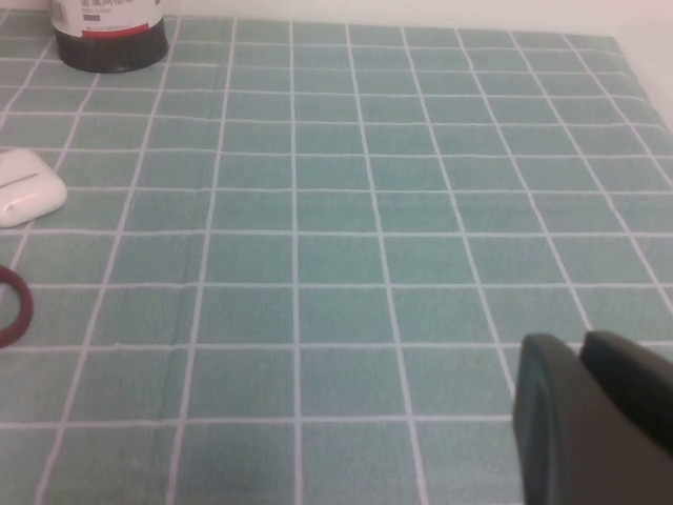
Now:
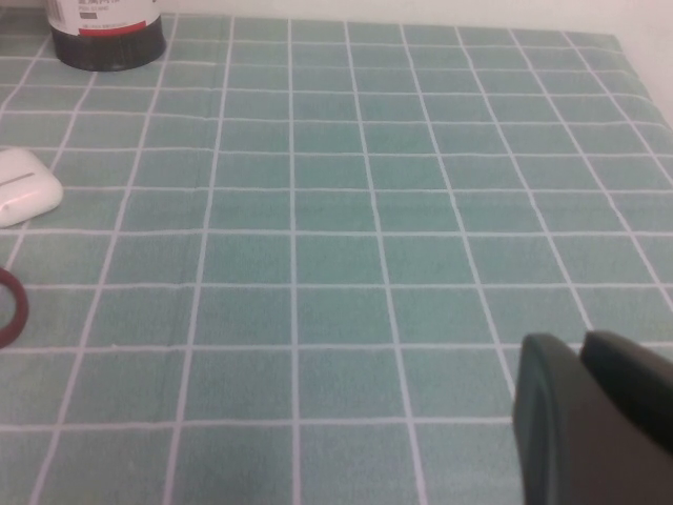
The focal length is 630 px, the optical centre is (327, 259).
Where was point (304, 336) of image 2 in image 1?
[306, 335]
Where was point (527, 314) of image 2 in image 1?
[527, 313]
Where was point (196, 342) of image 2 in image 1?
[198, 341]
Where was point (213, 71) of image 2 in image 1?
[216, 72]
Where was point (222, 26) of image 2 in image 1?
[224, 28]
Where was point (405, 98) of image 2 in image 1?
[406, 100]
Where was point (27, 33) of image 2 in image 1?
[31, 34]
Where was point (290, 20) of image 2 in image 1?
[292, 22]
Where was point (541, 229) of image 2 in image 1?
[540, 230]
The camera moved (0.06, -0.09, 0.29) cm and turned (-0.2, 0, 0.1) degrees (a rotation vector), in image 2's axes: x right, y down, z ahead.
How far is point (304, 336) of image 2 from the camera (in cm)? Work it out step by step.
Match in image 1: (306, 335)
Lens distortion: small
With the camera's turn undone = (306, 335) rotated by (0.2, 0, -0.1) degrees = (306, 333)
Parallax in y = 333 − 336 = -3 px, too small to triangulate
Depth ≈ 29.3 cm
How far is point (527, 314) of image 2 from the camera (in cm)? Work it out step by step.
Match in image 1: (527, 313)
Lens distortion: small
With the camera's turn undone = (527, 313) rotated by (0.2, 0, -0.1) degrees = (527, 310)
Parallax in y = 310 − 314 = -4 px, too small to triangulate
Depth ≈ 31.3 cm
